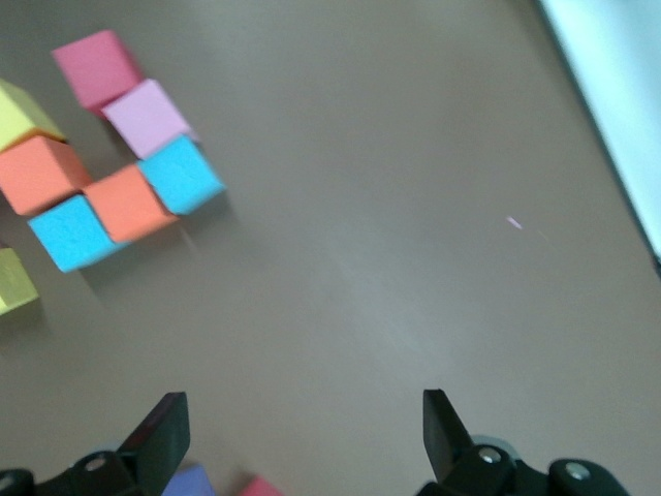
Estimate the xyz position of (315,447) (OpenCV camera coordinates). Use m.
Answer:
(-0.023, 0.258, 0.517)

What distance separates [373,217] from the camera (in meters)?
0.50

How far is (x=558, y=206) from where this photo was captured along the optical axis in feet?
1.74

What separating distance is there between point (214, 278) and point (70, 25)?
0.32m

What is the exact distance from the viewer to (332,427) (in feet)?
1.70

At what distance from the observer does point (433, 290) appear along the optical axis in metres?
0.52

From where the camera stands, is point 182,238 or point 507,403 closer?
point 182,238

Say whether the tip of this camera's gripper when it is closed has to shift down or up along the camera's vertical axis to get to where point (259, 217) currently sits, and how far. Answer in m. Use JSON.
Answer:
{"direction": "up", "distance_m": 0.099}

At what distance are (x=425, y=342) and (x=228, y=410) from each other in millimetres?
265

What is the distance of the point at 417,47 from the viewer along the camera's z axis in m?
0.49

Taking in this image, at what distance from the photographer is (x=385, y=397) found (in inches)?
20.63

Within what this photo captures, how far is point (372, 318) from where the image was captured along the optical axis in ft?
1.68

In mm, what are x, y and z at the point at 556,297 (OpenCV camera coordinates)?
(304, 65, 542)

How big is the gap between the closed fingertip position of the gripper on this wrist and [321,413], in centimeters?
38.2

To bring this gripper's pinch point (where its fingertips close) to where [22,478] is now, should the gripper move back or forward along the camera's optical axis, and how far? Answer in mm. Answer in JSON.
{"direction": "back", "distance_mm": 69}

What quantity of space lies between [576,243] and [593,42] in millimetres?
257

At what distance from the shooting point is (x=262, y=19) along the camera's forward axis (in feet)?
1.52

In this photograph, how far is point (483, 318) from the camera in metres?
0.53

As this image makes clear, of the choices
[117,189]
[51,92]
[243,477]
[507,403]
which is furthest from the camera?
[507,403]

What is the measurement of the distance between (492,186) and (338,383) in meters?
0.32

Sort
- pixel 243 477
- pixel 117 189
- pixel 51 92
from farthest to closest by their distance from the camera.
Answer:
pixel 243 477, pixel 51 92, pixel 117 189

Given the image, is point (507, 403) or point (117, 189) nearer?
point (117, 189)

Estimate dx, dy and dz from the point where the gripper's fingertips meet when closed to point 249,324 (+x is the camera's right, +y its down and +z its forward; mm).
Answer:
(-92, 33, 329)

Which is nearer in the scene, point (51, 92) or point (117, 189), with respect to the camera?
point (117, 189)

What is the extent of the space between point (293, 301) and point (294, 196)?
0.422 ft

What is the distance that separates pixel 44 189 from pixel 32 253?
0.10 m

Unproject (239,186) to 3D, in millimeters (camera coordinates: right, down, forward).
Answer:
(-112, -75, 478)
